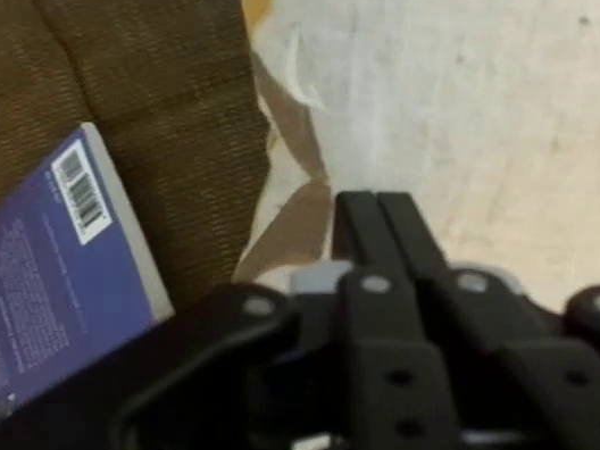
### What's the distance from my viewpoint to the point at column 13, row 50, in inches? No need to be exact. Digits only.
19

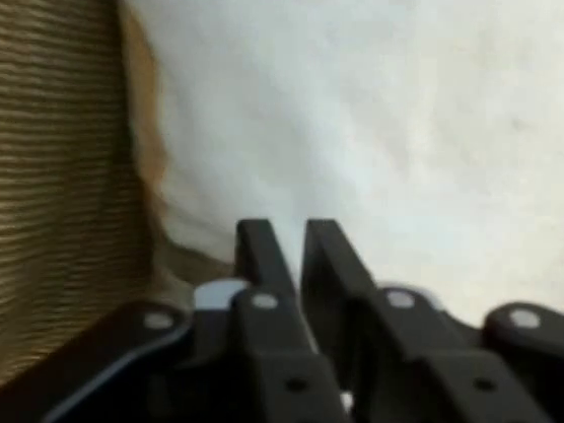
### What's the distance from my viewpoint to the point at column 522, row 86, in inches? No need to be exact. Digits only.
10

